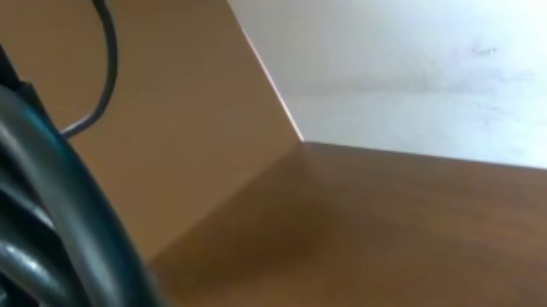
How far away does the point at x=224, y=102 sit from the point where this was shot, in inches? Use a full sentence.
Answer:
The depth of the point at x=224, y=102 is 44.4 in.
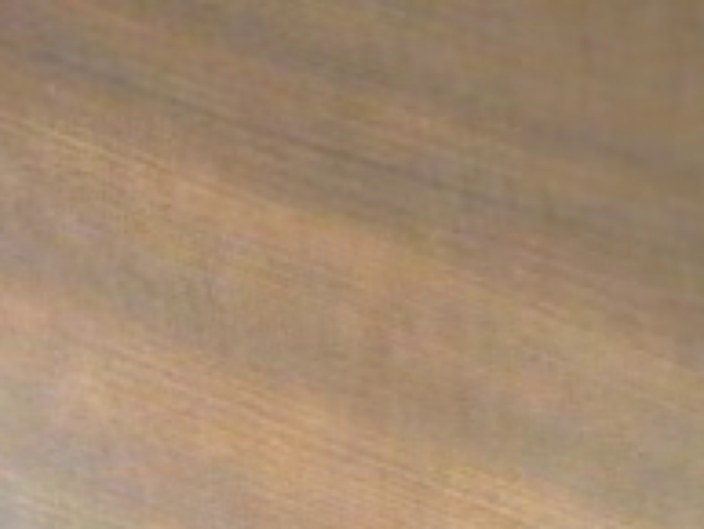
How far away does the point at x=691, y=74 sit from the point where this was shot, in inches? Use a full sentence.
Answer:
The depth of the point at x=691, y=74 is 12.5 in.
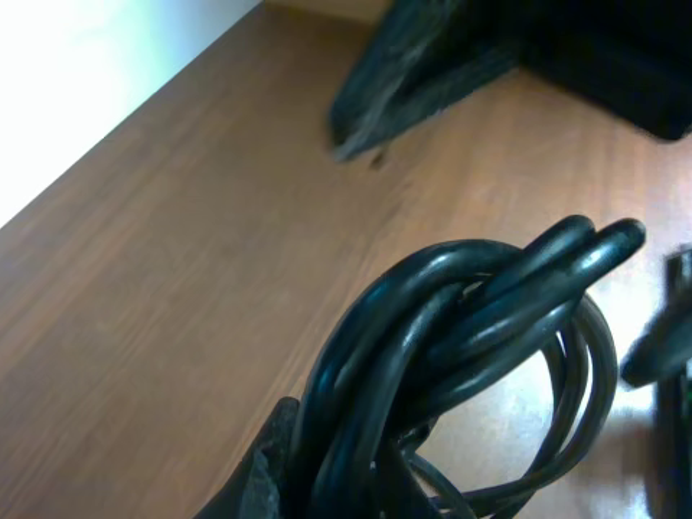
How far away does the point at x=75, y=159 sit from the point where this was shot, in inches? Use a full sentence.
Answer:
The depth of the point at x=75, y=159 is 24.2 in.
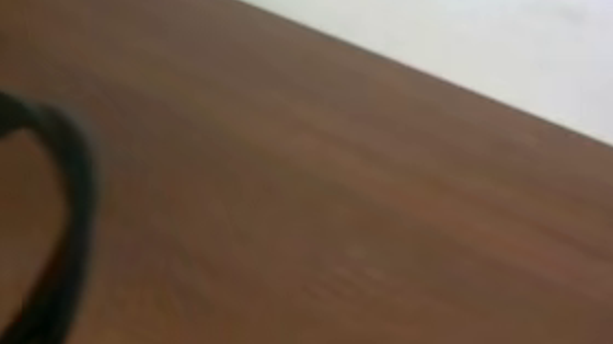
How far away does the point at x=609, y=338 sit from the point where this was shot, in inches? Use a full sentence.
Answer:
The depth of the point at x=609, y=338 is 20.2 in.
